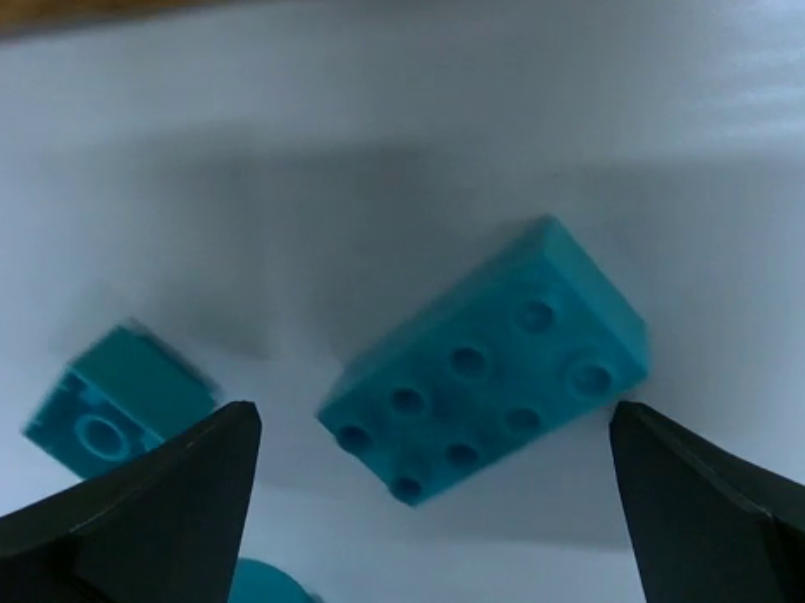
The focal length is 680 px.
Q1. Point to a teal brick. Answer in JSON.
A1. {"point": [486, 359]}

